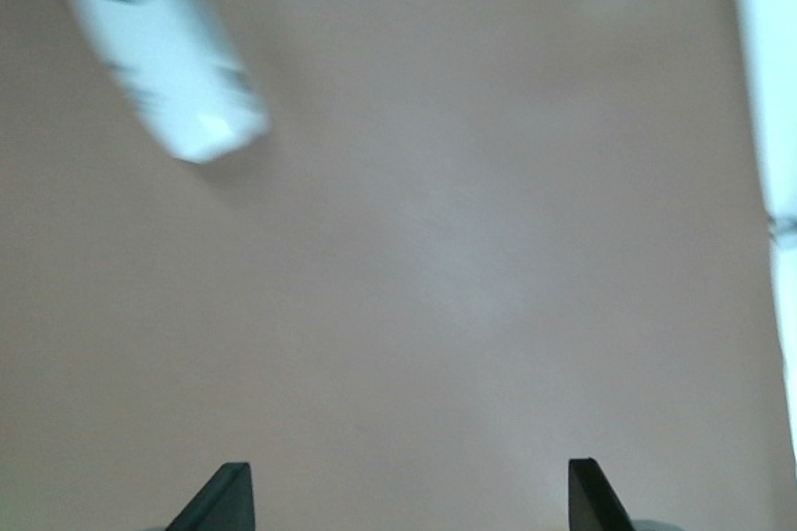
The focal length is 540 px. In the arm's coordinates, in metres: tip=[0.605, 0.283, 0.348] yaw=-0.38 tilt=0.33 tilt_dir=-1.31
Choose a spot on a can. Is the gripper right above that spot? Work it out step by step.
Can: at (161, 47)
Spot straight below the gripper: (350, 198)
Offset right in the picture ≈ -0.118 m
Offset up in the picture ≈ 0.125 m
Picture right, in the arm's axes = (cos(yaw), sin(yaw)) = (cos(-0.38), sin(-0.38)) = (0.929, -0.371)
Picture up, in the arm's axes = (-sin(yaw), cos(yaw)) = (0.371, 0.929)
Move = offset right × picture right + offset up × picture up = -0.118 × (0.929, -0.371) + 0.125 × (0.371, 0.929) = (-0.063, 0.160) m
Goal = tip + move = (0.605, 0.283) + (-0.063, 0.160) = (0.542, 0.443) m
Length of the move = √((-0.063)² + 0.160²) = 0.172 m
Lined up (within 0.02 m)? 0.172 ≥ 0.02, so no
